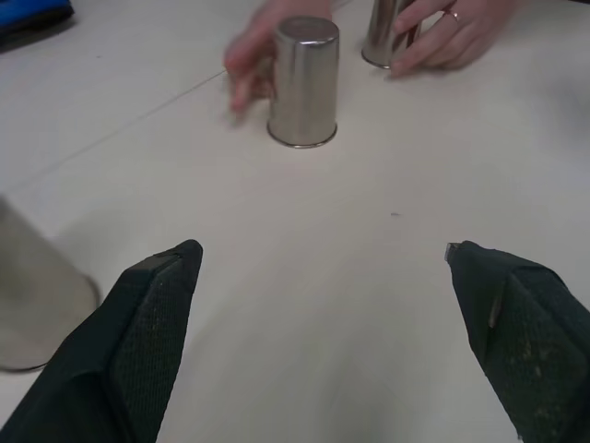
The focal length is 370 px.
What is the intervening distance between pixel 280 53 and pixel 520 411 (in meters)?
0.238

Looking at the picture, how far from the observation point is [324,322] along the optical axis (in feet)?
0.615

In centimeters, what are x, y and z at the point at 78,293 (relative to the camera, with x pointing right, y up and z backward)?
(-11.0, -3.6, -18.4)

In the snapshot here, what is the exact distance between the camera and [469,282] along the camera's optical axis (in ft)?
0.291

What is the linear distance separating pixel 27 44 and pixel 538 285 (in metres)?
0.518

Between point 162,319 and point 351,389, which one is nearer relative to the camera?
point 162,319

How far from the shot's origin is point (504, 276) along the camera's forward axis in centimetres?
7.4

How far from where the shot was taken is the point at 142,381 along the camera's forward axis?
65mm

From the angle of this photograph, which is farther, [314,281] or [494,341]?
[314,281]

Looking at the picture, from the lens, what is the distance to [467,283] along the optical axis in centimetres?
9.0

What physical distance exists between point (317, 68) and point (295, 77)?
0.056 feet

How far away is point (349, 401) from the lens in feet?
0.529

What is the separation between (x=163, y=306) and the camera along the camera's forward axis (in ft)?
0.246

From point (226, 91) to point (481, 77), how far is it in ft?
0.838

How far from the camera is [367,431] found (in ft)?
0.498

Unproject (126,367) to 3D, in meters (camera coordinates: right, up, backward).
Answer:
(-0.028, -0.024, -0.060)

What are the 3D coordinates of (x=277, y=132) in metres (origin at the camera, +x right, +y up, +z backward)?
(-0.014, 0.072, -0.291)

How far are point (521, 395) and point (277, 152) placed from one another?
24.3 centimetres

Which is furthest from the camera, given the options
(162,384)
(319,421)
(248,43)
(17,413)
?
(248,43)

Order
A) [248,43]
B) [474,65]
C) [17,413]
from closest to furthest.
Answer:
[17,413]
[248,43]
[474,65]

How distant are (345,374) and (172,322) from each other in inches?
4.46

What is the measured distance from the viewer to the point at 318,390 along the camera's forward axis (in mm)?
166

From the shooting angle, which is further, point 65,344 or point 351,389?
point 351,389
